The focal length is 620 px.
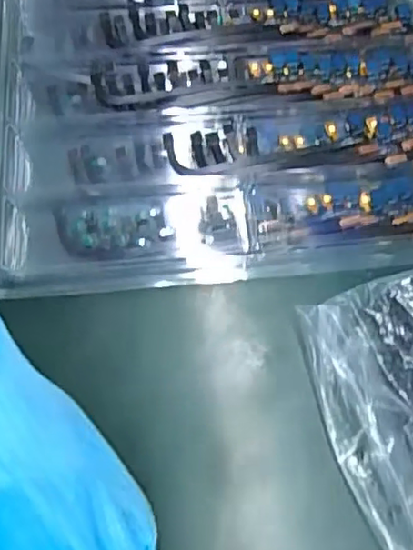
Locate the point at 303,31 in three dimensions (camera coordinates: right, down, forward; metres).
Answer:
(0.059, -0.149, 0.358)

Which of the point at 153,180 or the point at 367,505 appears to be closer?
the point at 367,505

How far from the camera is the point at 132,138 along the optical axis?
33.6 cm

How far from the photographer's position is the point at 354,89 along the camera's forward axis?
0.35m

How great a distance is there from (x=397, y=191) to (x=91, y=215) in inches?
6.55

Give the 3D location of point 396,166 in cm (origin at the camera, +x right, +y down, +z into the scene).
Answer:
(10.5, -6.1, 33.5)

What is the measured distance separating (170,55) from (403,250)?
6.78 inches

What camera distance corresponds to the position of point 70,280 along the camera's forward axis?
1.048 feet

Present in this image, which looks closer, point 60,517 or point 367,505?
point 60,517

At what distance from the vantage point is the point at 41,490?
23.7 centimetres

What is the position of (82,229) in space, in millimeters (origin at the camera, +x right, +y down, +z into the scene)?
(-64, -25, 323)

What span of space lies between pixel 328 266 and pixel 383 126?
0.290 feet

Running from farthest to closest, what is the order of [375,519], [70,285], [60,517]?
[70,285] > [375,519] > [60,517]

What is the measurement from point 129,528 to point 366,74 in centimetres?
26.6

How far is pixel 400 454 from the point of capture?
30.2 cm

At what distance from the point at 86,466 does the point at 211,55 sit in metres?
0.23

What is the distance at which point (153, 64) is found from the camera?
346 mm

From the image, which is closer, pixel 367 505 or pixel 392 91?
pixel 367 505

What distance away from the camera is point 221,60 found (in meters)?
0.35

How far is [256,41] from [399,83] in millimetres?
89

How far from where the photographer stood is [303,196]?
332 mm

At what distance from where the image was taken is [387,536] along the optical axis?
11.26 inches

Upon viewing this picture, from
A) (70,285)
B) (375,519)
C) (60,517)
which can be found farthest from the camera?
(70,285)
